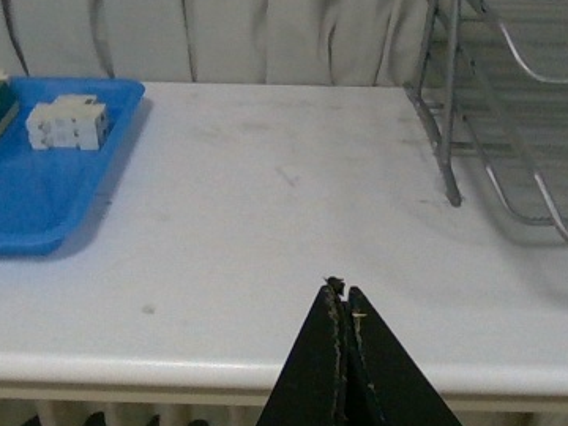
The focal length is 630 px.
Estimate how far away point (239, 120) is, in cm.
74.1
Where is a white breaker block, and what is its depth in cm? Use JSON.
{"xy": [73, 120], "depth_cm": 65.8}
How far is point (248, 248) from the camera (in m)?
0.54
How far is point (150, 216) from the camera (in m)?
0.57
